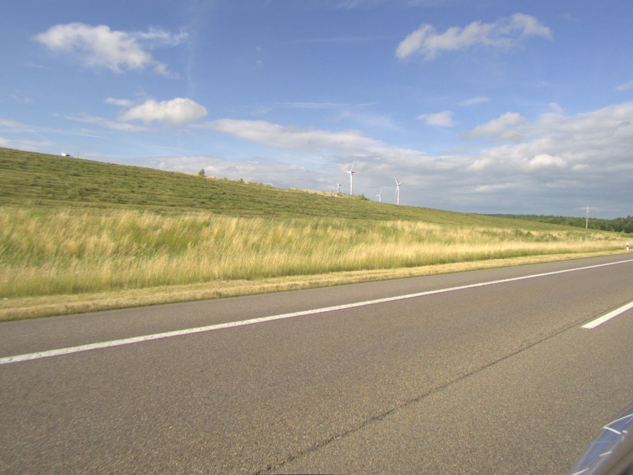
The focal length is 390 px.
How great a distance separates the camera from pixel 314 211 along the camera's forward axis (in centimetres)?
5464

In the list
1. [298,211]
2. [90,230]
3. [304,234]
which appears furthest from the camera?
[298,211]

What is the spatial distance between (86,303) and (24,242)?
35.7ft

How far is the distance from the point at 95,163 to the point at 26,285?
196 ft

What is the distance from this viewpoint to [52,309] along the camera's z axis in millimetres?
7402

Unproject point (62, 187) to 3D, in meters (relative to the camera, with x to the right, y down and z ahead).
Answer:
(-22.92, -4.38, 34.51)

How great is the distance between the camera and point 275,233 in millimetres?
26793

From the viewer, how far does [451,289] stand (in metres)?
11.0

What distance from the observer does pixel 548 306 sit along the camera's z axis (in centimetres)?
854

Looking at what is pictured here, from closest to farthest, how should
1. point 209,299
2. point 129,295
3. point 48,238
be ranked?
1. point 209,299
2. point 129,295
3. point 48,238

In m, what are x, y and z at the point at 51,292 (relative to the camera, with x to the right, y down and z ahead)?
(-6.83, 1.37, 9.87)

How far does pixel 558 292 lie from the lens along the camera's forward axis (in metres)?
10.7

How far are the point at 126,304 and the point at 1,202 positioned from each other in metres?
24.3

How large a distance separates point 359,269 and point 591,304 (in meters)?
9.36

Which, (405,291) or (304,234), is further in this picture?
(304,234)

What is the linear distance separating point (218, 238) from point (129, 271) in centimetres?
1122

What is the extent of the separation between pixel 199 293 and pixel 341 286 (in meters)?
4.23

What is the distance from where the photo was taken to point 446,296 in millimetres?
9808

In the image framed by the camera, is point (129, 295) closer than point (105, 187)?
Yes

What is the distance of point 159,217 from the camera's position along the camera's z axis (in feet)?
87.0

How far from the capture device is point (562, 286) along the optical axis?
11875 mm

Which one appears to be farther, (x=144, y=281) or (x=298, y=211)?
(x=298, y=211)

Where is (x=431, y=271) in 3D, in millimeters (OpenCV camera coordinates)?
(4669, 1347, 16241)
